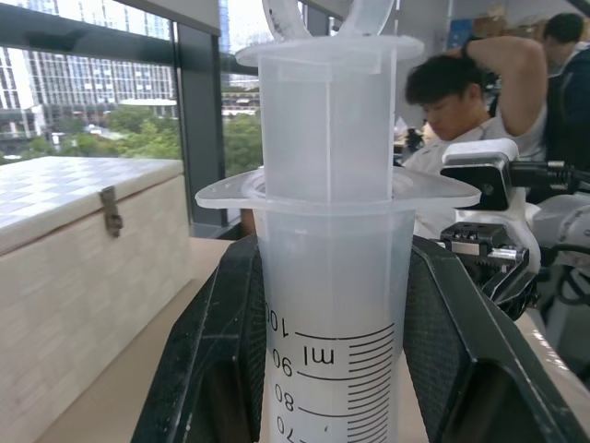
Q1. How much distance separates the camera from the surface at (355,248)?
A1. 7.2 centimeters

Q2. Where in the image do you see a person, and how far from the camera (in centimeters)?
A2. (462,101), 93.4 centimeters

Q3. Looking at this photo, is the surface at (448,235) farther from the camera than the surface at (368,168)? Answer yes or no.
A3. yes

